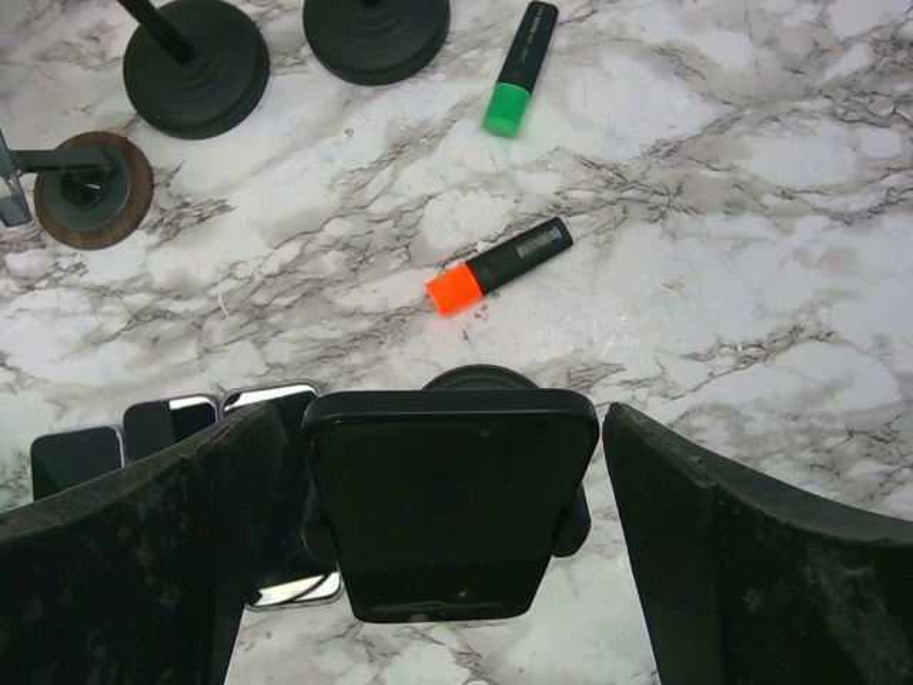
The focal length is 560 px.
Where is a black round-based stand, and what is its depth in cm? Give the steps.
Location: (197, 56)
Endpoints: (123, 69), (268, 69)
Size in pixels = 268 - 123 = 145 px
Real size ≈ 11.1 cm
Depth = focal length × real size / size in pixels = 560 × 11.1 / 145 = 42.9 cm
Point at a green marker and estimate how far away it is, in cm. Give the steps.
Location: (528, 50)
Endpoints: (505, 63), (538, 75)
Size in pixels = √((538 - 505)² + (75 - 63)²) = 35 px
Real size ≈ 2.6 cm
Depth = focal length × real size / size in pixels = 560 × 2.6 / 35 = 41.6 cm
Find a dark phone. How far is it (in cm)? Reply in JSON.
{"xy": [157, 424], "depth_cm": 39.2}
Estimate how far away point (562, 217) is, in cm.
39.9
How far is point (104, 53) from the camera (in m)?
0.45
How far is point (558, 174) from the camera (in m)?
0.40
